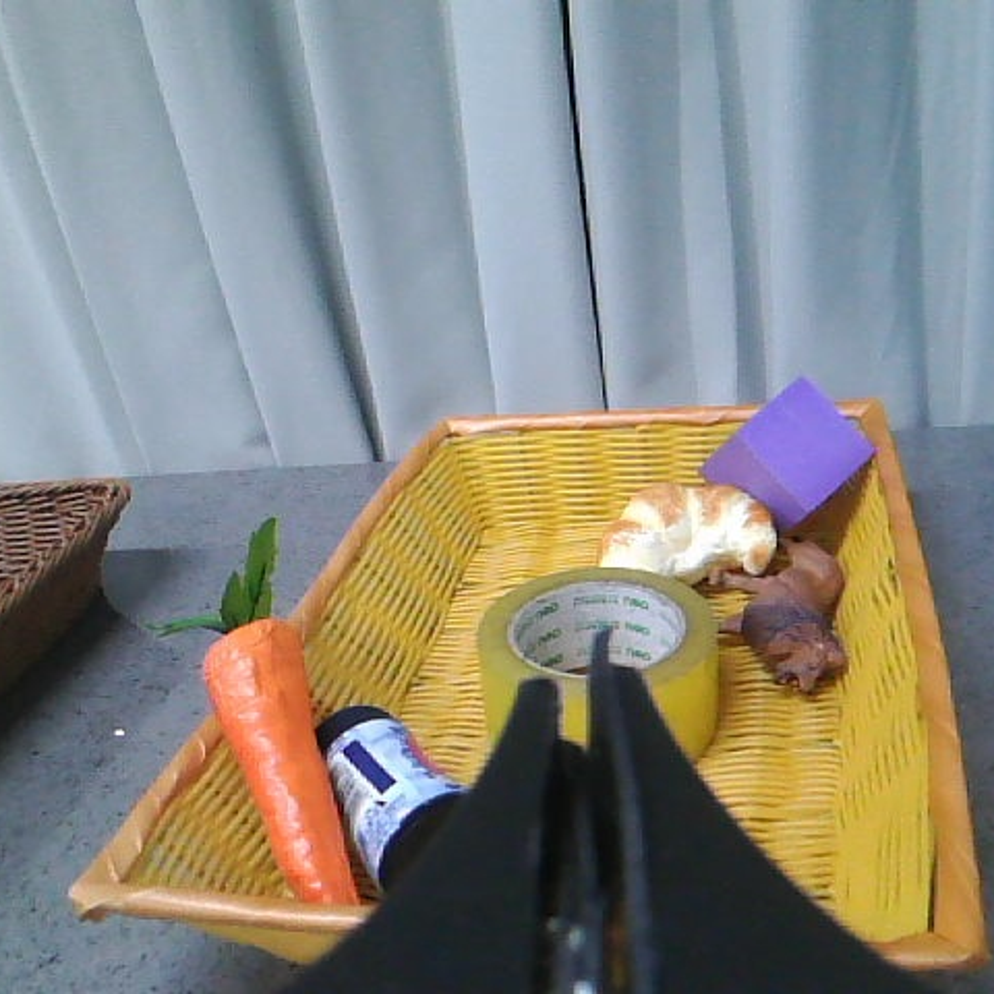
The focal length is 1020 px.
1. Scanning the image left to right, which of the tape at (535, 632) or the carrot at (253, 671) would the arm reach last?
the tape
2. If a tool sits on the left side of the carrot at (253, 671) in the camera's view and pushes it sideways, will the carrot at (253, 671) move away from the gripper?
no
